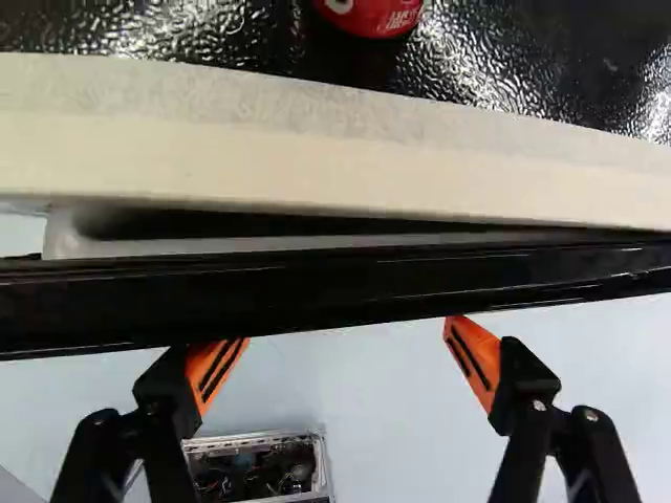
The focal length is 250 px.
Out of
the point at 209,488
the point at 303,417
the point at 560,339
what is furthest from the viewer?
the point at 560,339

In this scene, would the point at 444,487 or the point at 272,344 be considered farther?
the point at 444,487

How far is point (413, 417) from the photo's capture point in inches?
39.17

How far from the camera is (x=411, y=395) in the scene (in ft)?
3.249

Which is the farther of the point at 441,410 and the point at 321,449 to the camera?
the point at 441,410

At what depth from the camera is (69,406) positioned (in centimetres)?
74.7

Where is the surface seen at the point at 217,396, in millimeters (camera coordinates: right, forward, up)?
(-429, 838, -457)

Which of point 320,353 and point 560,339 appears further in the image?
point 560,339

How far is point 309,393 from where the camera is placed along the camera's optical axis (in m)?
0.906

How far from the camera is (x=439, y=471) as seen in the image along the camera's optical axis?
1.028 m

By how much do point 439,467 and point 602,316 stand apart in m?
1.043

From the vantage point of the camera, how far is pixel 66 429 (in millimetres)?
741

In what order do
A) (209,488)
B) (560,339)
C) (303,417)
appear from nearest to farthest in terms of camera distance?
1. (209,488)
2. (303,417)
3. (560,339)

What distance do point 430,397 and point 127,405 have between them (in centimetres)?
106.4

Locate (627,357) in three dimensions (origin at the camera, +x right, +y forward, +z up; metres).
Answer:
(1.444, 1.223, -0.494)

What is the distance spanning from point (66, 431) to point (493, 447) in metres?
1.593

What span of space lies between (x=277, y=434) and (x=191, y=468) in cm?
26.2

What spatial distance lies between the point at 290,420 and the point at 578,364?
132.9 cm

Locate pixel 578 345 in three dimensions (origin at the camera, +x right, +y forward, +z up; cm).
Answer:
(109.9, 115.1, -39.6)

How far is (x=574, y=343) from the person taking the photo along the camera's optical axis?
1.145 m

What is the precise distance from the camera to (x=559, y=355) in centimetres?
113.2

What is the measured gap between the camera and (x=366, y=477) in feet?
3.156

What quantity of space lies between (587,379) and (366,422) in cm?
111.6
